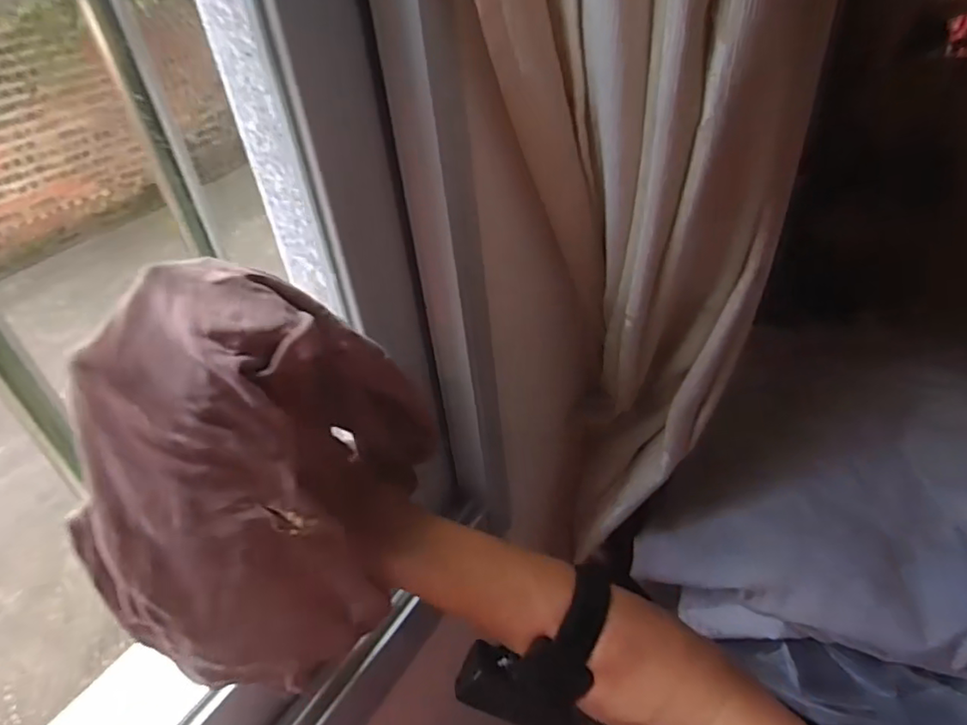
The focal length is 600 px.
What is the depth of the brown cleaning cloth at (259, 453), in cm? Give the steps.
Edges: (216, 259), (216, 687)
True size ≈ 22.4 cm
Apparent size = 687 − 259 = 428 px
Depth = focal length × true size / apparent size = 600 × 22.4 / 428 = 31.4 cm
